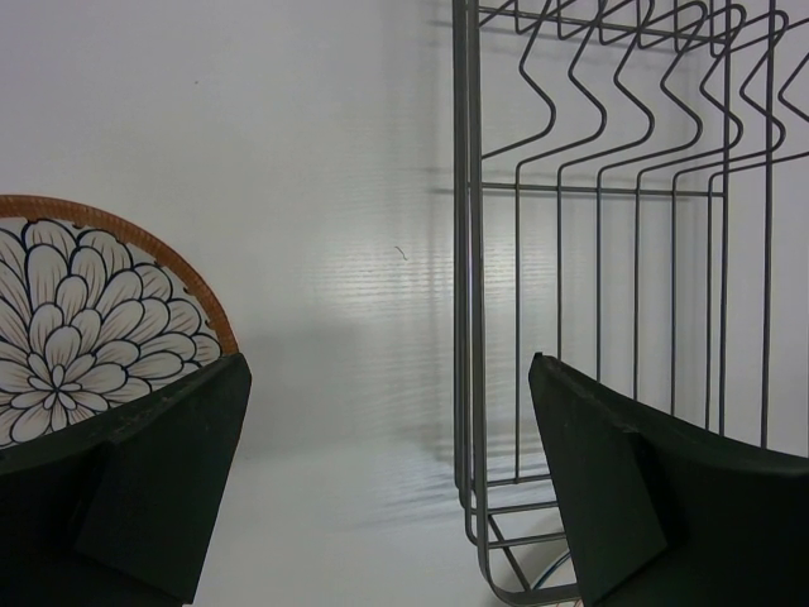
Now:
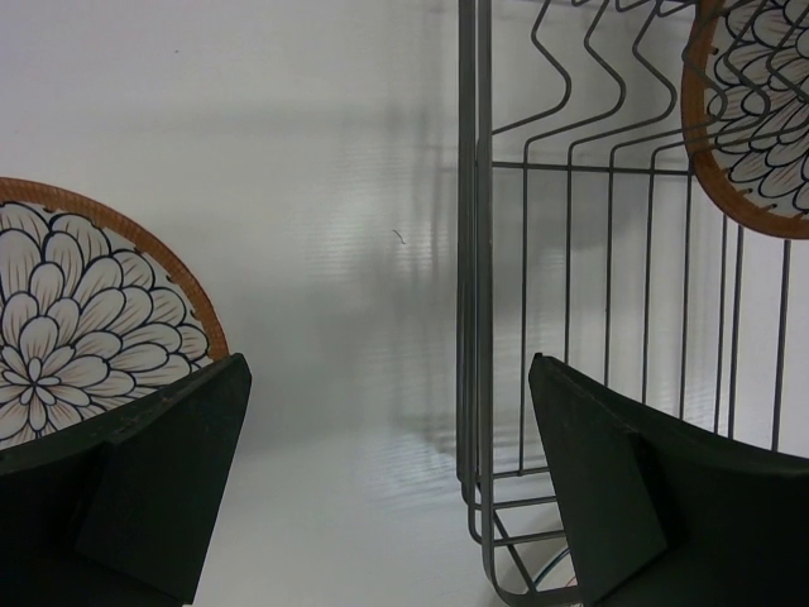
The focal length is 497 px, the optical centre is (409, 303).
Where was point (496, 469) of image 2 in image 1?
[492, 476]
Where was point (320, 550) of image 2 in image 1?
[324, 555]
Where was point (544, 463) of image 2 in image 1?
[542, 468]
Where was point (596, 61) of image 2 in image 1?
[579, 90]
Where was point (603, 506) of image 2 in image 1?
on the gripper
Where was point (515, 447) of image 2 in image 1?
[511, 455]
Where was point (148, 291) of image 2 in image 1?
[166, 302]
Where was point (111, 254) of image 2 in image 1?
[133, 268]
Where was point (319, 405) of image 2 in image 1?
[324, 412]
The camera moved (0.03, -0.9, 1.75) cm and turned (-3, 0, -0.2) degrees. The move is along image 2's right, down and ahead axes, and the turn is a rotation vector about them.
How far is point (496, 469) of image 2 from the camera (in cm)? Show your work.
Match in image 1: (492, 476)
Lens distortion: small
With the camera's turn undone = (492, 476) rotated by (3, 0, 0.2) degrees = (490, 448)
Shift in y = 448 - 469 = -21 px
Pixels from centre = 448 - 303 = 145 px
Depth = (focal length · move down - pixels from centre · move ahead) / shift = (497 · (-0.9) - 145 · 1.75) / (-21) = (-447.3 - 253.75) / (-21) = -701.05 / (-21) = 33.4 cm
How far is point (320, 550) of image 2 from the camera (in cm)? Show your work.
Match in image 1: (324, 555)
Lens distortion: small
With the camera's turn undone = (324, 555) rotated by (3, 0, 0.2) degrees = (325, 523)
Shift in y = 523 - 550 = -27 px
Pixels from centre = 523 - 303 = 220 px
Depth = (focal length · move down - pixels from centre · move ahead) / shift = (497 · (-0.9) - 220 · 1.75) / (-27) = (-447.3 - 385) / (-27) = -832.3 / (-27) = 30.8 cm
